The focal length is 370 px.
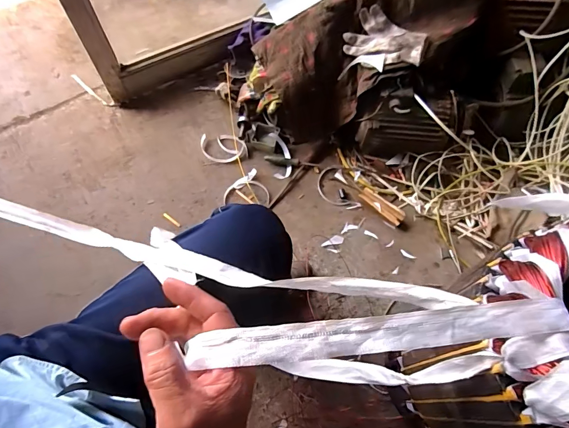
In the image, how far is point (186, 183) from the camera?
1.04 metres

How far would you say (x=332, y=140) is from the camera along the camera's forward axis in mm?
1091

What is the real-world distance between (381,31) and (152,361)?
0.96 m

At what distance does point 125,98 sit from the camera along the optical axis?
3.814 ft

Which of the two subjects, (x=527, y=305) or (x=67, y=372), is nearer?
(x=527, y=305)

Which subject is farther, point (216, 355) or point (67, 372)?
point (67, 372)

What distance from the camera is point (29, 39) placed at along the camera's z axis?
1.32 metres

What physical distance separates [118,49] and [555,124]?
1.42m

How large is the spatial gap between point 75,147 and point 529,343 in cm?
117.1

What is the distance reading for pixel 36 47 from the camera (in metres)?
1.31

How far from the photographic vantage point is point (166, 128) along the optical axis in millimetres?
1145

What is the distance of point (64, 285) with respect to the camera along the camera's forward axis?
2.952 ft

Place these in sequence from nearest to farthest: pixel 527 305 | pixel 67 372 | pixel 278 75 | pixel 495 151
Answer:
pixel 527 305 < pixel 67 372 < pixel 278 75 < pixel 495 151

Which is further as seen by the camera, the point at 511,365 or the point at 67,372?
the point at 67,372

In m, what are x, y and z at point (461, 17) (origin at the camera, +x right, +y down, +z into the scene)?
(0.416, -0.460, 0.905)

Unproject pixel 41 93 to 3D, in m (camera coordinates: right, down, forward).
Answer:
(-0.788, -0.386, 1.202)

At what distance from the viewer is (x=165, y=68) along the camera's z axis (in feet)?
3.77

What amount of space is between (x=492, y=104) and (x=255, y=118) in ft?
2.14

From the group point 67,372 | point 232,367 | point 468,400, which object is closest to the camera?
point 232,367

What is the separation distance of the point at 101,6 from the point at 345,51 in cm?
100.5

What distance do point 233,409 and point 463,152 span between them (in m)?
0.98

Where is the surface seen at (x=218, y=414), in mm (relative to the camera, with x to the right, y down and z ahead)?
(-41, 124, 219)

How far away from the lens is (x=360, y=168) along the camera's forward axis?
1.07 metres
